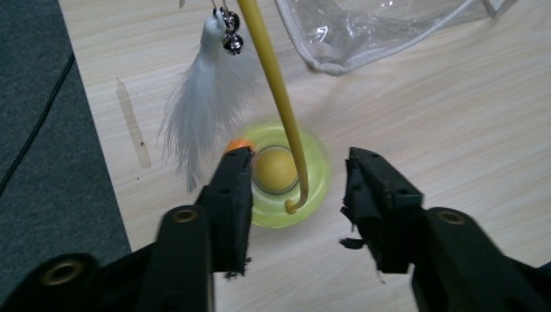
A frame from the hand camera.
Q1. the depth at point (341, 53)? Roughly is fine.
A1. Relative to the camera, point (341, 53) sits at a depth of 30 centimetres.

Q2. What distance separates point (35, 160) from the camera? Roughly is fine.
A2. Along the camera's viewing axis, point (35, 160) is 84 centimetres out.

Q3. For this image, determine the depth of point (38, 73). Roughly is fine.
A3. Measured from the camera, point (38, 73) is 87 centimetres away.

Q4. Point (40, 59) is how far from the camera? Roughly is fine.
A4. The camera sees point (40, 59) at a depth of 88 centimetres.

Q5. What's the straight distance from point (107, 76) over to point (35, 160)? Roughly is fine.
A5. Measured in 3D, the distance from point (107, 76) to point (35, 160) is 80 centimetres.

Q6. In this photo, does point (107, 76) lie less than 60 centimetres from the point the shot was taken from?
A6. yes

